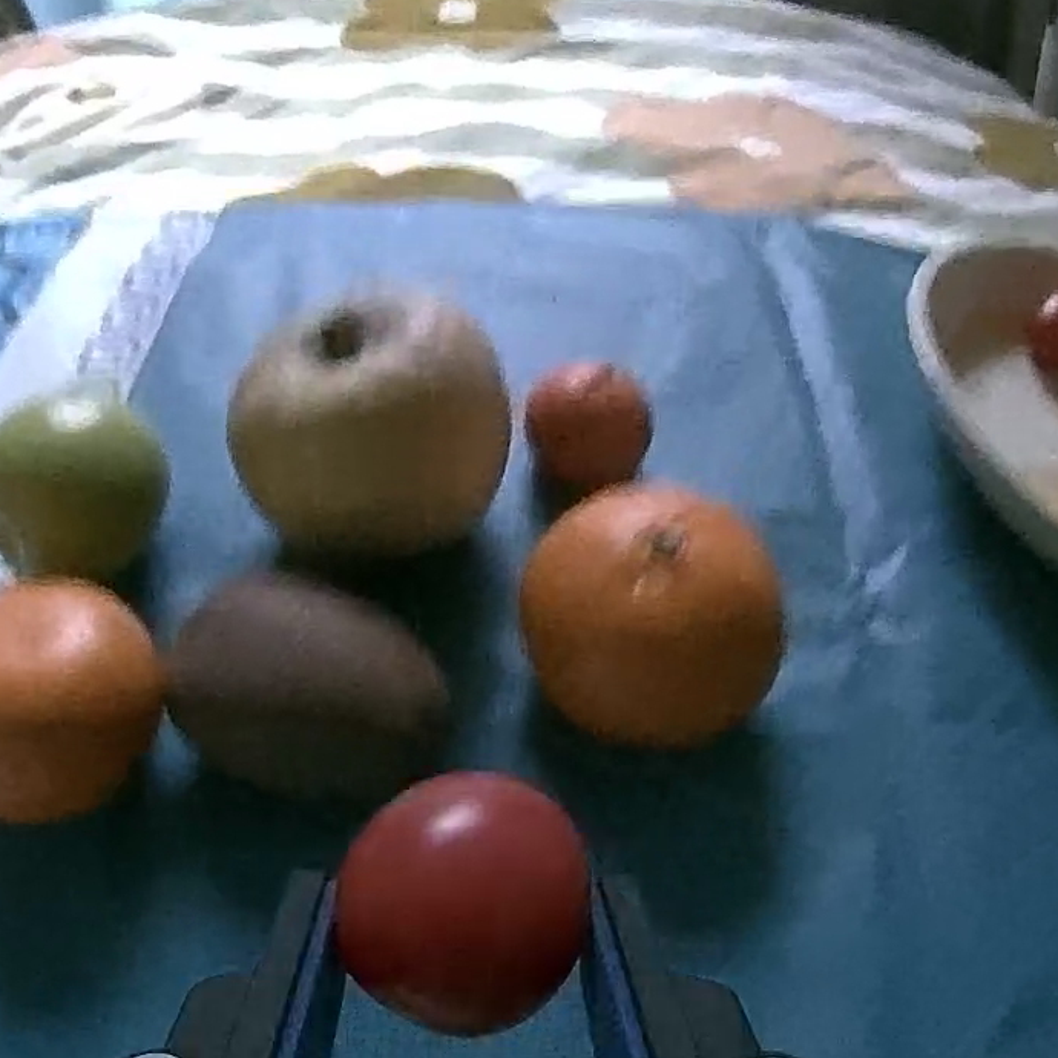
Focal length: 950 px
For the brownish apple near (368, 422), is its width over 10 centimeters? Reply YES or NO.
NO.
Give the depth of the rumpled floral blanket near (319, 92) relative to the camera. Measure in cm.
86
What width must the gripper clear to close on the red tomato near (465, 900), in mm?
30
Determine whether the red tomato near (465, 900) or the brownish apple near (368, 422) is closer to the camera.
red tomato
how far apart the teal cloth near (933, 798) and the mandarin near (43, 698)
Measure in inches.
8
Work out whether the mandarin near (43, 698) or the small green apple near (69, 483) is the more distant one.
small green apple
